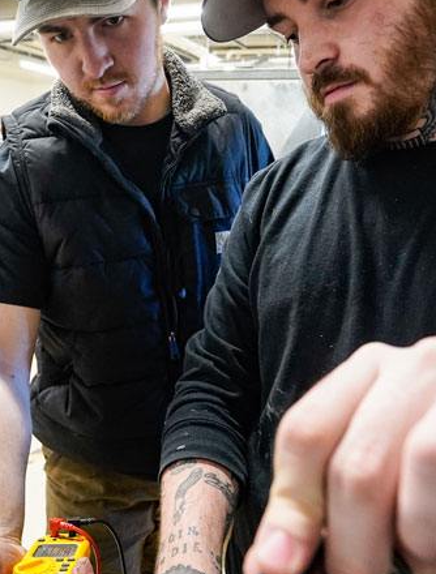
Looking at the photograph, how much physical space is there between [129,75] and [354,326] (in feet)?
2.46

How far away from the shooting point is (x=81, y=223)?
3.77ft

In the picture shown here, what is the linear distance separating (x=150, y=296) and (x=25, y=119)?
428 mm

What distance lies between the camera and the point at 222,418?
0.83 metres

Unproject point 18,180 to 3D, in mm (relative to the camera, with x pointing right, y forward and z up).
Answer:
(-385, 1162, 199)

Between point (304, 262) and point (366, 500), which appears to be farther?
point (304, 262)

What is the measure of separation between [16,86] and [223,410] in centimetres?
1168

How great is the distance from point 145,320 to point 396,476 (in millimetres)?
955

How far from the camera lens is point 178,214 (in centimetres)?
120

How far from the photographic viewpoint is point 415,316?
2.18ft

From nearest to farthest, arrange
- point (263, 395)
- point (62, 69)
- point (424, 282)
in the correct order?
point (424, 282)
point (263, 395)
point (62, 69)

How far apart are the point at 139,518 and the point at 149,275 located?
0.58 meters

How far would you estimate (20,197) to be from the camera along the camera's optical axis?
116cm

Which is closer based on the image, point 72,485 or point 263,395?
point 263,395

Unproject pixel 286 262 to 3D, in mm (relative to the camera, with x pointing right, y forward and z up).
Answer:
(97, 802, 31)

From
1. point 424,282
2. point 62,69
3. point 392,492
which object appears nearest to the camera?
point 392,492

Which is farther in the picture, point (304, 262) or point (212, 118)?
point (212, 118)

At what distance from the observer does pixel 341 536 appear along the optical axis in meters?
0.28

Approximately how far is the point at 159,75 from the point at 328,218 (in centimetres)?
65

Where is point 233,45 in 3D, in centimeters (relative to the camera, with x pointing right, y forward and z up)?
(23, 819, 321)

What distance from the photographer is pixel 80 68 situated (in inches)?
46.1

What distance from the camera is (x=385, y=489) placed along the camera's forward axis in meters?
0.26

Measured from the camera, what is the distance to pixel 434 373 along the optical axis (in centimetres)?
28
